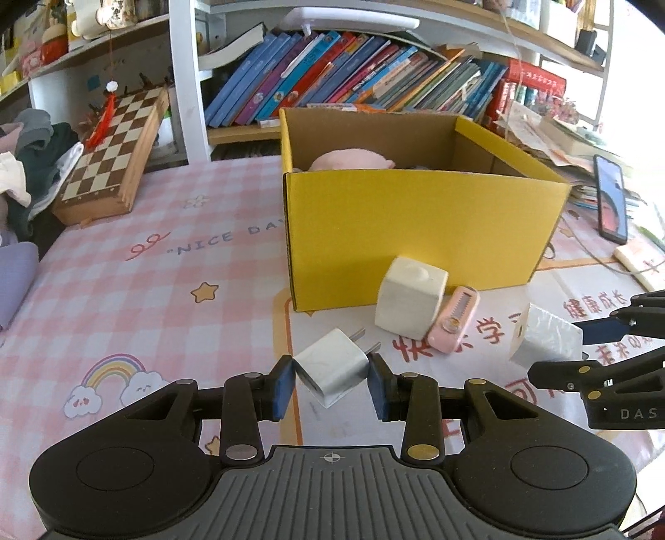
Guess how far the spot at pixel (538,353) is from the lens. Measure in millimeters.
165 millimeters
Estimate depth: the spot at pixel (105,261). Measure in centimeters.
29.0 centimeters
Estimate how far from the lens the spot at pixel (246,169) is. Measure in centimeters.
45.9 centimeters
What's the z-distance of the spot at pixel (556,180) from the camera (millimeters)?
211 millimeters
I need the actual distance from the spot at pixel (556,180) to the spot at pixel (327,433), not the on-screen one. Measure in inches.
10.9 inches
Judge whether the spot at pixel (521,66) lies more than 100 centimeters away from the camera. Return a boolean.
False
